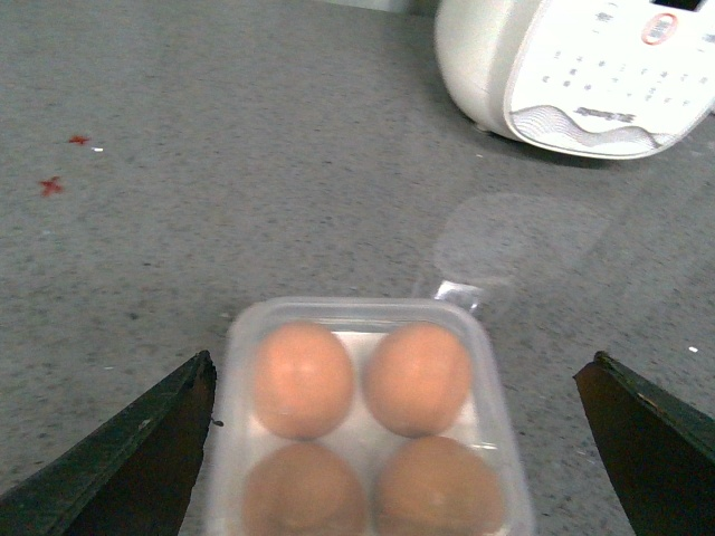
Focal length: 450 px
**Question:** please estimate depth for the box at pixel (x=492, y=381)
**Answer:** 0.185 m.

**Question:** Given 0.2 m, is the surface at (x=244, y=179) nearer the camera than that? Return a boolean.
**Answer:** False

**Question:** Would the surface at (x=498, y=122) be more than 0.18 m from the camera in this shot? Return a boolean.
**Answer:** True

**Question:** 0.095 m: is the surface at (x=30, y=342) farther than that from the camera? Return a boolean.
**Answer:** True

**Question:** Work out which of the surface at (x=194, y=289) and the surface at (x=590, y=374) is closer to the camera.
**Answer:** The surface at (x=590, y=374).

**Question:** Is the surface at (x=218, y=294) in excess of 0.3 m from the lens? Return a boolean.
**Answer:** False

